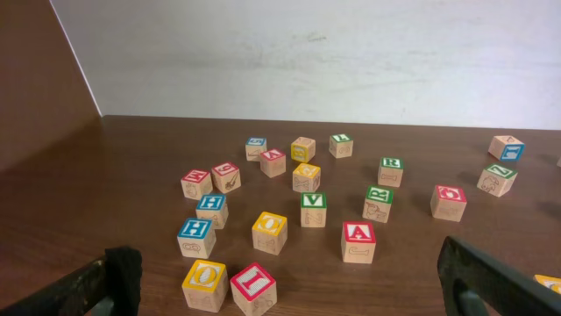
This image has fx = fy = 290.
the pale block at (205,282) lateral offset from jaws	Left 2.6 inches.
approach-axis distance from the jaw tips to the pale block at (205,282)	4.2 inches.
Vertical gripper aim correction toward the pale block at (205,282) (wrist cam)	Down.
